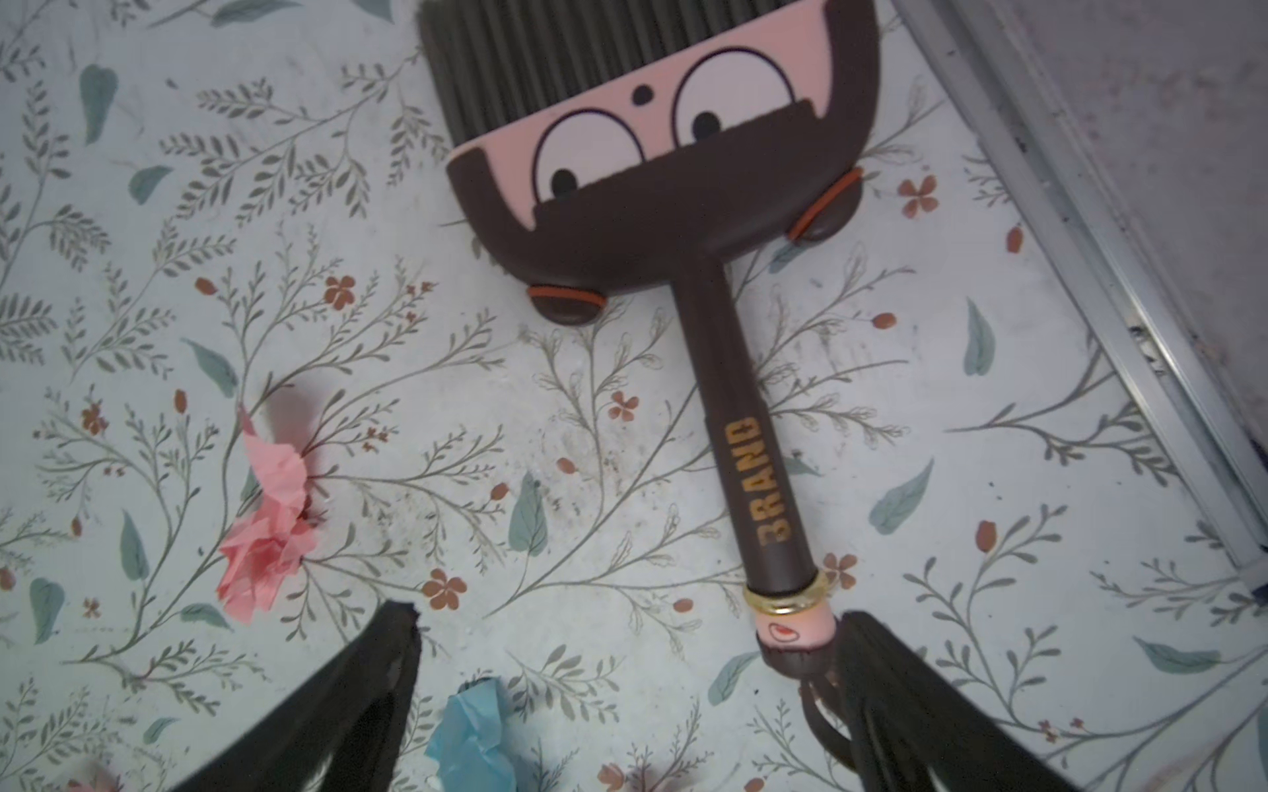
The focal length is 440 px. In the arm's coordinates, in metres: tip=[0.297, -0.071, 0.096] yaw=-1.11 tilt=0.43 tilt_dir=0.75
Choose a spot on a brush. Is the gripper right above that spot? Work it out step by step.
Brush: pixel (658, 130)
Where the gripper would land: (652, 507)
Error right in the image: about 0.003 m
Error up in the image: about 0.130 m
Image right, in the arm's axes = (cos(yaw), sin(yaw)) = (cos(-1.11), sin(-1.11)) = (0.445, -0.896)
Image up, in the arm's axes = (-sin(yaw), cos(yaw)) = (0.896, 0.445)
Move = error right * image right + error up * image up = 0.003 * (0.445, -0.896) + 0.130 * (0.896, 0.445) = (0.118, 0.055) m
Target = tip + move = (0.297, -0.071) + (0.118, 0.055) = (0.415, -0.016) m
Distance to move = sqrt(0.118^2 + 0.055^2) = 0.130 m
Lined up (within 0.02 m)? 0.130 >= 0.02, so no
